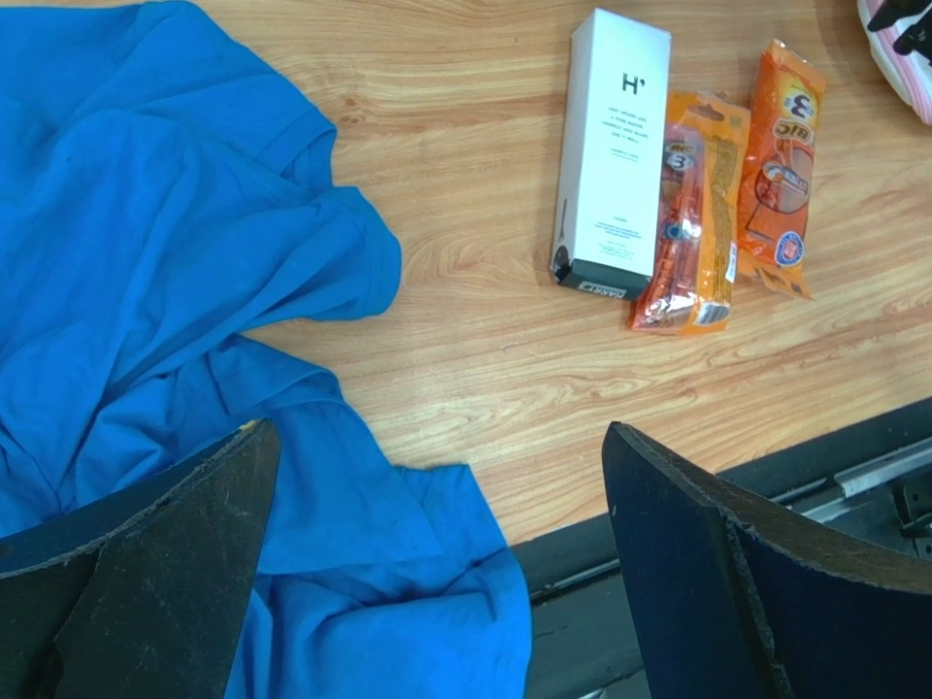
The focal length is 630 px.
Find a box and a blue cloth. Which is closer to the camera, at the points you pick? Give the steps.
Box: at (617, 56), depth ≈ 39.1 cm
Blue cloth: at (83, 215), depth ≈ 29.6 cm
Compare the depths: 29.6 < 39.1
Answer: blue cloth
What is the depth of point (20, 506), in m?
0.271
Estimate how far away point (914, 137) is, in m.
0.515
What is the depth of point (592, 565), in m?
0.401
